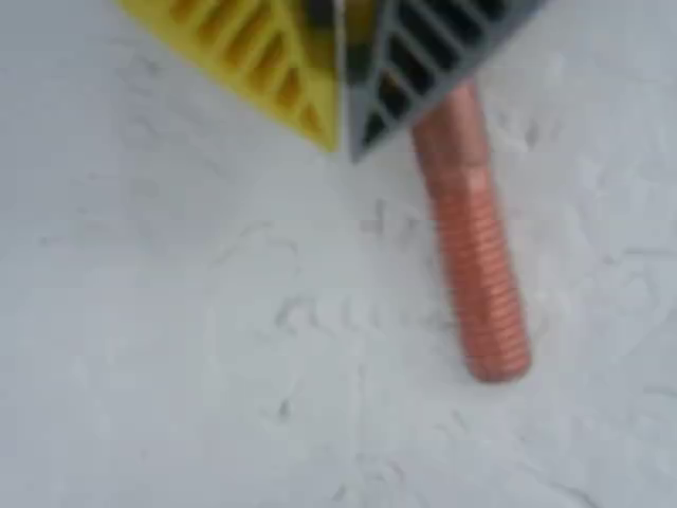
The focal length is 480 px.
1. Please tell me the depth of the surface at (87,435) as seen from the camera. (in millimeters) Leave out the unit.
139
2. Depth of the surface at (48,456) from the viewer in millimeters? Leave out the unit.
135
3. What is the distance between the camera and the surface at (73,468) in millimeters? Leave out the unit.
135
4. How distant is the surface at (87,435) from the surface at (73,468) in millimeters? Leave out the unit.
9
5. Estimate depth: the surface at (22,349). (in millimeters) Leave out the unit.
142
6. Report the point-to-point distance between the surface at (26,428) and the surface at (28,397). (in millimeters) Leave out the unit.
8
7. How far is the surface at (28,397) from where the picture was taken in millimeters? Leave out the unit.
139
